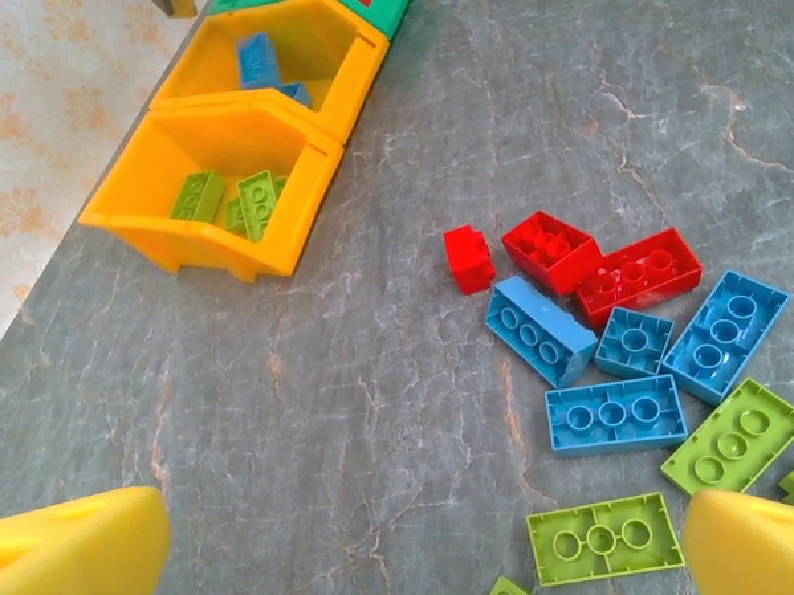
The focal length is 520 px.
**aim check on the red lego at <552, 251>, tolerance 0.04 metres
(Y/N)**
N

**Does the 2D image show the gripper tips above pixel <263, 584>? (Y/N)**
Y.

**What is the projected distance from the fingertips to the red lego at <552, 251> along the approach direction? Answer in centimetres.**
Along where the gripper points, the separation between its tips and the red lego at <552, 251> is 21.9 centimetres.

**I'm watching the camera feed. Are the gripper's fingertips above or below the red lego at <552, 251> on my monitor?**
In the picture, the gripper's fingertips are below the red lego at <552, 251>.

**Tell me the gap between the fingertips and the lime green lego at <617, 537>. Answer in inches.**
The Euclidean distance from the gripper fingertips to the lime green lego at <617, 537> is 7.2 inches.

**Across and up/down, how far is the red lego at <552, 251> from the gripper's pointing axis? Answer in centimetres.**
The in-plane displacement from the gripper axis to the red lego at <552, 251> amounts to 7.3 centimetres right and 2.3 centimetres down.

